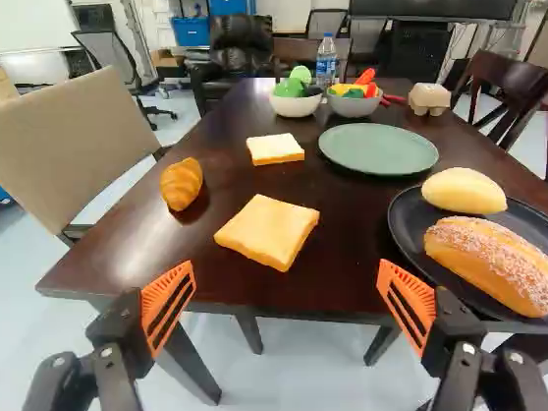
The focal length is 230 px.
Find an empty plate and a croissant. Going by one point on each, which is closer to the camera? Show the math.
Empty plate: pixel (377, 148), depth ≈ 53.9 cm
Croissant: pixel (182, 185), depth ≈ 37.8 cm
Compare the depths: 37.8 < 53.9
Closer: croissant
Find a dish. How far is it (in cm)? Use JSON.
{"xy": [406, 229], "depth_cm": 33.8}
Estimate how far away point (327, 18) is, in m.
2.670
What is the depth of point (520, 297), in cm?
22.8
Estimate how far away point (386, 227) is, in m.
0.350
